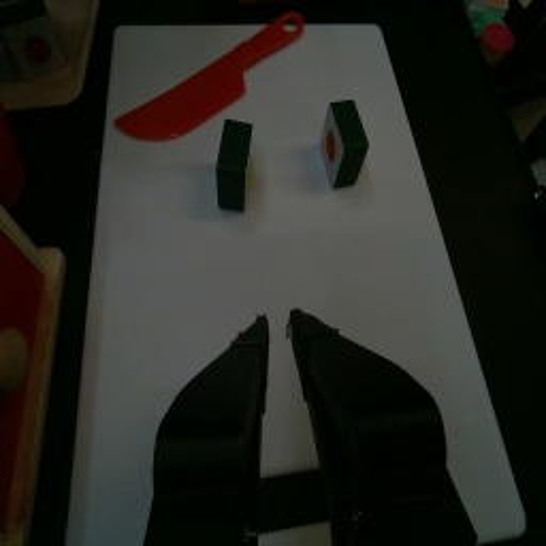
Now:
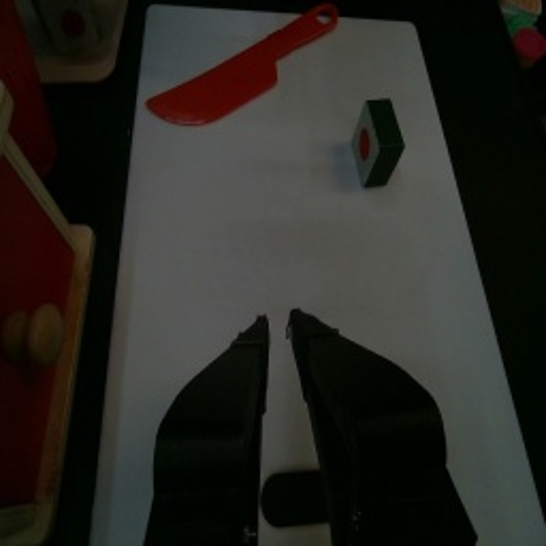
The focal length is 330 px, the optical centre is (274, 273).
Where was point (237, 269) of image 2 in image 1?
[209, 279]
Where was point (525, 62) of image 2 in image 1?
[494, 57]
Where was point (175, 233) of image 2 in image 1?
[146, 248]
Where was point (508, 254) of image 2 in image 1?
[478, 243]
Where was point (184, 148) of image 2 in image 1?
[153, 164]
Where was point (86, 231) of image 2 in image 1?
[55, 253]
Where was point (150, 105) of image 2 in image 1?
[118, 124]
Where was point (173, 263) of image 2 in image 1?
[145, 278]
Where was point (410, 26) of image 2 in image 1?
[376, 29]
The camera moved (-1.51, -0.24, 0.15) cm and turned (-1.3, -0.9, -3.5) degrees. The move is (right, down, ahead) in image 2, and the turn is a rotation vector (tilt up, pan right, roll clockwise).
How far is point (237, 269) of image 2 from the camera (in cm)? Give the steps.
In image 1: (209, 279)
Lens distortion: small
Without the rotation = (209, 279) rotated by (1.3, 0.9, 3.5) degrees = (214, 268)
Disparity in x = 214 − 237 = -23 px
Pixels from centre = 214 − 274 = -60 px
Depth = (focal length × move right − pixels from centre × move ahead) / disparity = (330 × (-1.51) − (-60) × 0.15) / (-23) = (-498.3 − (-9)) / (-23) = -489.3 / (-23) = 21.3 cm
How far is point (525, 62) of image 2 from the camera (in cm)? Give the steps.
In image 1: (494, 57)
Lens distortion: small, but non-square pixels can throw off triangulation
Depth by eye ≈ 47.7 cm
